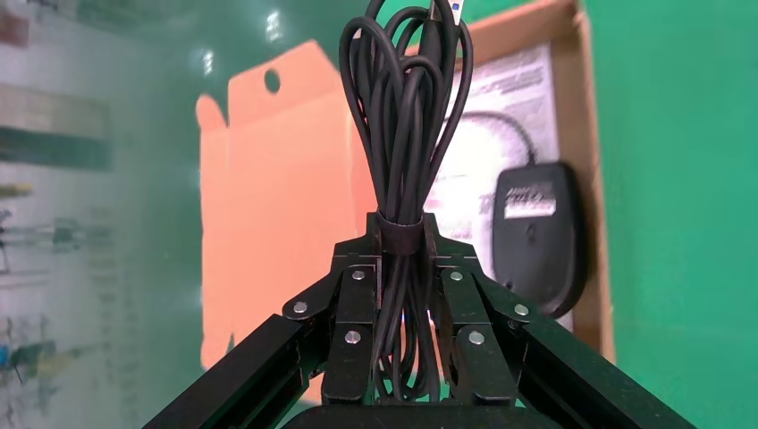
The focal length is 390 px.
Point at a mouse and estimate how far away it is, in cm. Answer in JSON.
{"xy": [536, 241], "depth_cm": 26.0}
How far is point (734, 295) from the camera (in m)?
0.208
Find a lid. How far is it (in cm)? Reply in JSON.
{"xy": [267, 197], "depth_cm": 42.9}
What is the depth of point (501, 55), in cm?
27.8
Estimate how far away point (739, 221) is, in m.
0.205
